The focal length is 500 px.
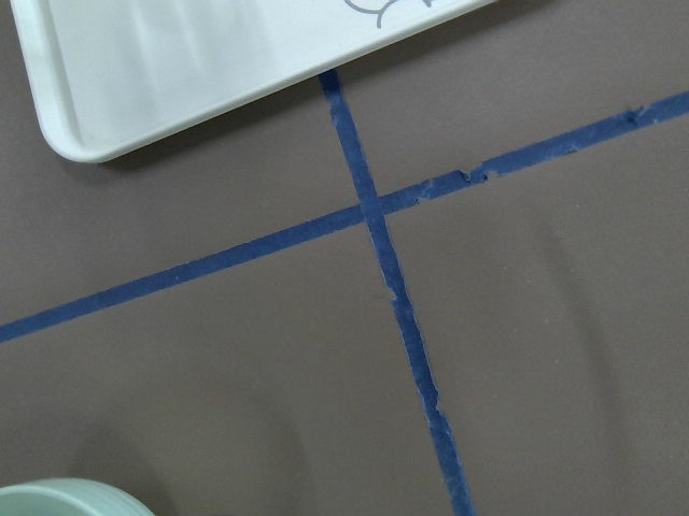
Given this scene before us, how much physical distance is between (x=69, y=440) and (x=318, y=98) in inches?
9.44

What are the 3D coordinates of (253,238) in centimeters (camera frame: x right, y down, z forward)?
(-5.0, -1.0, 26.8)

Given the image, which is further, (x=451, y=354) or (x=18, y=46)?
(x=18, y=46)

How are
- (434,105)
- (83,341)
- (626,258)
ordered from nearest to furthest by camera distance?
(626,258), (434,105), (83,341)

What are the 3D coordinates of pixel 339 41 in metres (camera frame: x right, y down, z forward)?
(-0.003, -0.113, 0.260)

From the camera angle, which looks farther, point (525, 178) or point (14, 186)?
point (14, 186)

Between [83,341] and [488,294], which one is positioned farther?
[83,341]

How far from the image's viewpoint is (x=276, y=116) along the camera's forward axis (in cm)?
26.9

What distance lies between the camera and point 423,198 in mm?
251

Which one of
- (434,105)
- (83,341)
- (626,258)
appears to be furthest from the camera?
(83,341)

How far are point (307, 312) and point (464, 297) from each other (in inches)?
3.17

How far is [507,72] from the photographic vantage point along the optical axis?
245mm

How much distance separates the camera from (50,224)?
11.65 inches

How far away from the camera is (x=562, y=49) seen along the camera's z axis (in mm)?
241

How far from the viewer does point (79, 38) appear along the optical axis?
0.968 ft

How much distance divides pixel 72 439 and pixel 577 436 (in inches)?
10.67

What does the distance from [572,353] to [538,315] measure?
23mm

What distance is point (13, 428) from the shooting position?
0.294 meters

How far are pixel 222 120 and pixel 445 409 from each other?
0.634 feet

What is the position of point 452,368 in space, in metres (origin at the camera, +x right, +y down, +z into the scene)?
(0.052, 0.055, 0.244)

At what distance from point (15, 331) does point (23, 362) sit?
0.019 m

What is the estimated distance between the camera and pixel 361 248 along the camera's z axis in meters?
0.256

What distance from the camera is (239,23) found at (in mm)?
274
